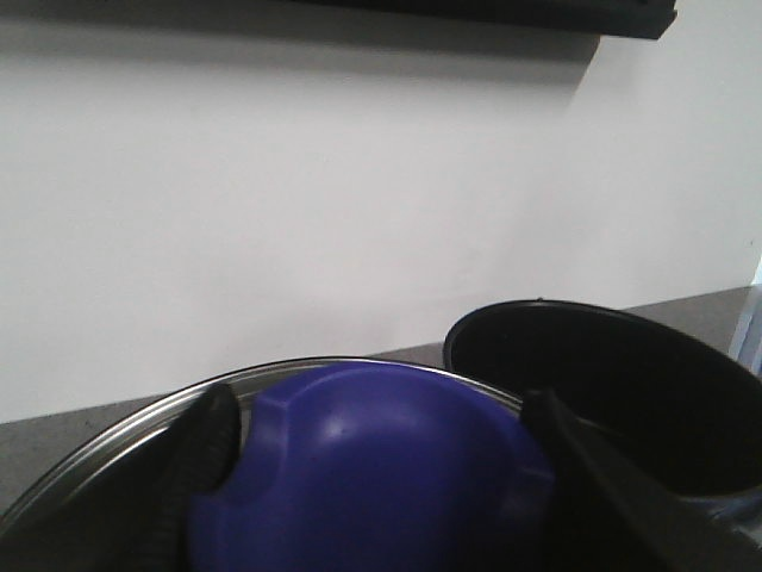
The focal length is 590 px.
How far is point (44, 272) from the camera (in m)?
0.41
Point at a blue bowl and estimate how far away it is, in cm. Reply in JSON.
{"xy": [374, 467], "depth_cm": 9.7}
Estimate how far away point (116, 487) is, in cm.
7.2
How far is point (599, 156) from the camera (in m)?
0.61
